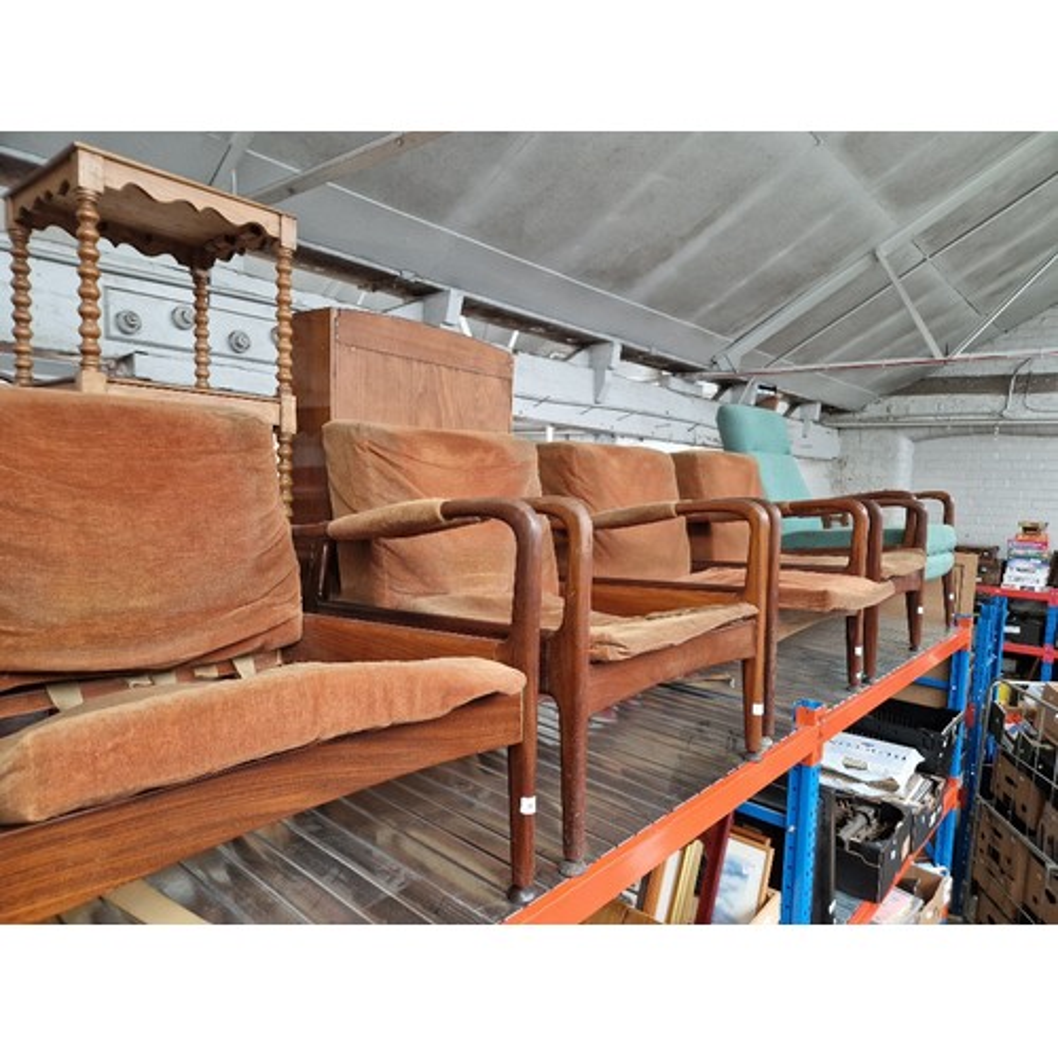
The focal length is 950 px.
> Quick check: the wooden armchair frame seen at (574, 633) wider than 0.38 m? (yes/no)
yes
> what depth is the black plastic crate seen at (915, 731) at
3.31 m, roughly.
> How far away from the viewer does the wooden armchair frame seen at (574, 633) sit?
1.54 m, roughly.
